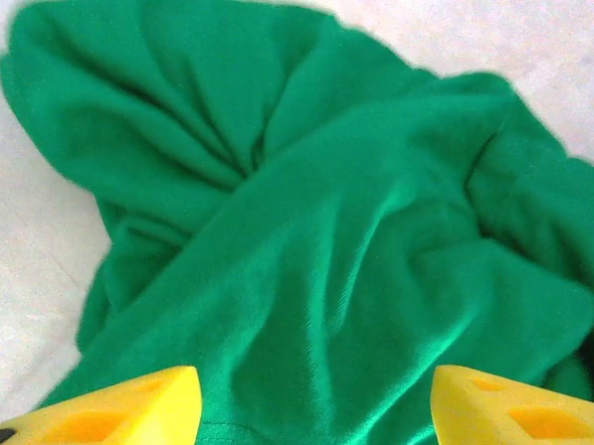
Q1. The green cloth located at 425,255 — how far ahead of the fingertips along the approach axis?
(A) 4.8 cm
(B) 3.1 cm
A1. A

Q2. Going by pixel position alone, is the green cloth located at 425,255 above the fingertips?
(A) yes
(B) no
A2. A

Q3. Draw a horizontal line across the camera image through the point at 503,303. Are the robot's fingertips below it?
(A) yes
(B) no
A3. A

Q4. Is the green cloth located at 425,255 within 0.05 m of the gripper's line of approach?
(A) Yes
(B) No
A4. A

